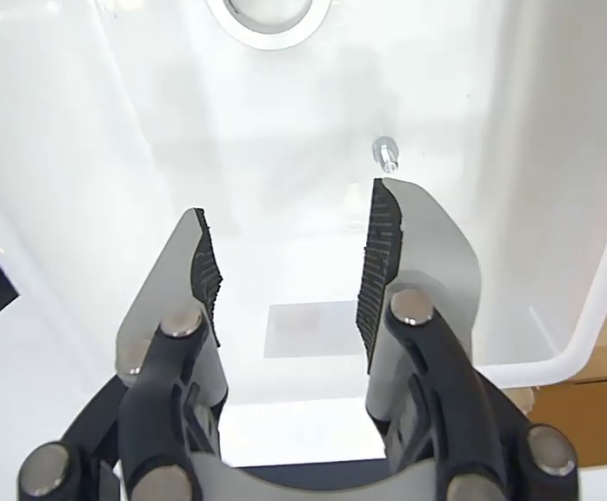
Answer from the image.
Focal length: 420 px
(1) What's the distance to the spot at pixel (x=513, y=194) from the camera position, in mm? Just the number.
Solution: 207
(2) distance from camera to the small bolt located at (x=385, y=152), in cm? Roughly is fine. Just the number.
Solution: 20
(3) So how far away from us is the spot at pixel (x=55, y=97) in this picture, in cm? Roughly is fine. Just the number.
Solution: 17
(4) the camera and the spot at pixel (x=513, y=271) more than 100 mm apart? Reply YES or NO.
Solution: YES
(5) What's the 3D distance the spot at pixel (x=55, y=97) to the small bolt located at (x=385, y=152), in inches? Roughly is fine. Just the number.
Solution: 6
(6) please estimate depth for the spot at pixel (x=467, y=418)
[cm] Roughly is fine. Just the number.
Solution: 7
